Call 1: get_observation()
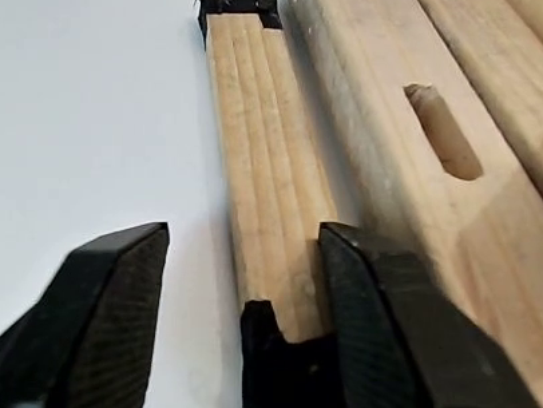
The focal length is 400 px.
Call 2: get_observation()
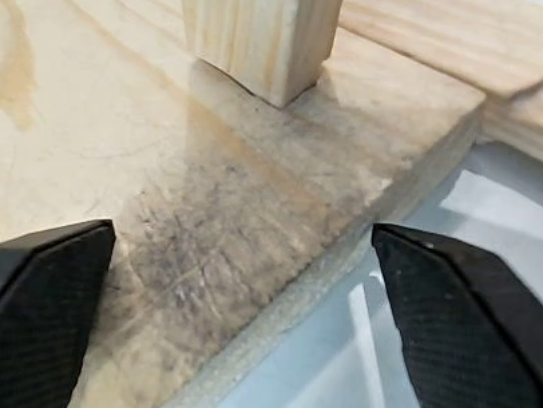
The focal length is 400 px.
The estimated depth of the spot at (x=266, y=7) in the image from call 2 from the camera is 96 mm.
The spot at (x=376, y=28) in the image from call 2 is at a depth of 135 mm.
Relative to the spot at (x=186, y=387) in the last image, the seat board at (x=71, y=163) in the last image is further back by 32 mm.
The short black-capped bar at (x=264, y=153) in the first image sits 113 mm from the camera.
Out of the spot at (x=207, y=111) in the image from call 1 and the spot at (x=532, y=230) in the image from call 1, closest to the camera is the spot at (x=532, y=230) in the image from call 1.
